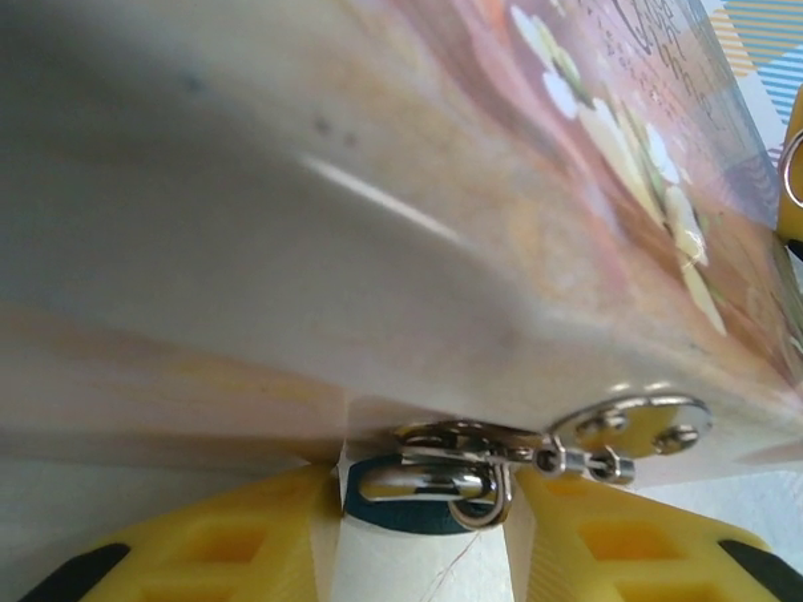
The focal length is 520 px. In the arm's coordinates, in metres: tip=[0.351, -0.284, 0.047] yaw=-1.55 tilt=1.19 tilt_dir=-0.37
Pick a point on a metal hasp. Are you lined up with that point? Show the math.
Metal hasp: pixel (459, 463)
Spot straight below the gripper: (422, 490)
Error right in the picture ≈ -0.005 m, after correcting for the viewing angle (in raw pixels, the point is right of the landing spot)
Error up in the picture ≈ 0.001 m
Picture right, in the arm's axes = (cos(yaw), sin(yaw)) = (cos(-1.55), sin(-1.55)) = (0.021, -1.000)
Picture up, in the arm's axes = (-sin(yaw), cos(yaw)) = (1.000, 0.021)
Move = error right · picture right + error up · picture up = -0.005 · (0.021, -1.000) + 0.001 · (1.000, 0.021) = (0.001, 0.005) m
Goal = tip + move = (0.351, -0.284) + (0.001, 0.005) = (0.352, -0.279) m
Distance to move = √(0.001² + 0.005²) = 0.005 m
Lined up (within 0.02 m)? 0.005 < 0.02, so yes
